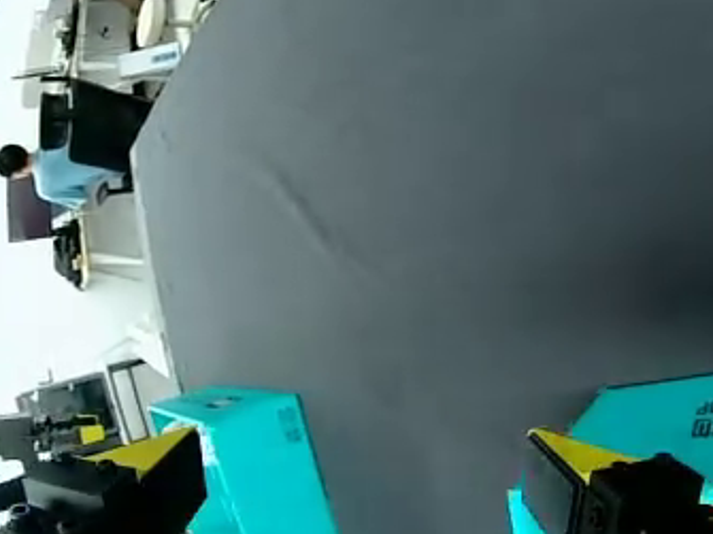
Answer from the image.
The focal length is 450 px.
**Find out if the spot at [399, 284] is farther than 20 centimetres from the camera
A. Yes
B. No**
A

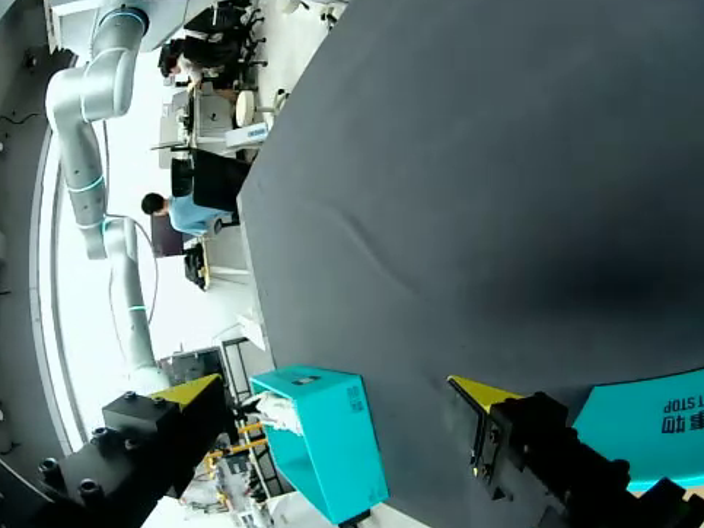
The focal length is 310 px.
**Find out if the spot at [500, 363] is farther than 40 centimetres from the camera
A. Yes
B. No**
B

